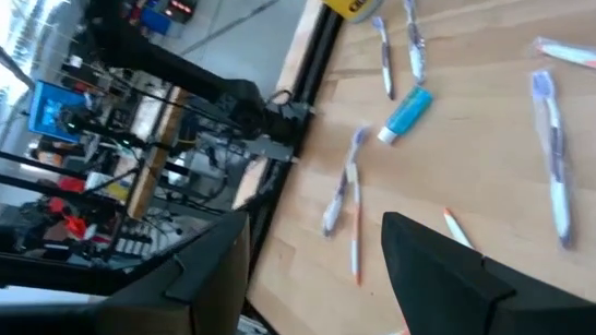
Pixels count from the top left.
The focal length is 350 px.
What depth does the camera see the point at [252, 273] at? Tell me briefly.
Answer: About 71.7 centimeters.
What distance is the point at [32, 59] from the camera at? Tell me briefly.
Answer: Maybe 451.2 centimeters.
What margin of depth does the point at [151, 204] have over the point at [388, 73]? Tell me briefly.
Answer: That's about 121.6 centimeters.
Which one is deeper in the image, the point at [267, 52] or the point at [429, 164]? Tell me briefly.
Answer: Probably the point at [267, 52].
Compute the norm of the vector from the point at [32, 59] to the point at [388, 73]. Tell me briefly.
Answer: Somewhere around 551.8 centimeters.
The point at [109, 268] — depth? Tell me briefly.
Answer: Close to 57.5 centimeters.
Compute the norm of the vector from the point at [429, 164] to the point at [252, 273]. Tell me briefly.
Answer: About 42.4 centimeters, straight-line.
